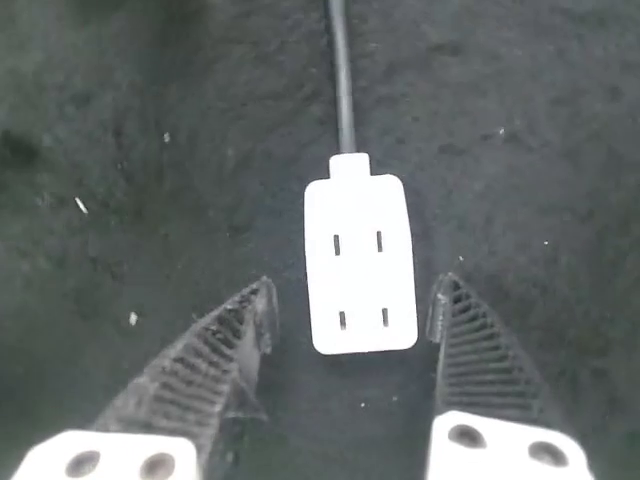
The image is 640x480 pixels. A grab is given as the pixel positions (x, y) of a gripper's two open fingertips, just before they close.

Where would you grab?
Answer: [[271, 246], [443, 241]]

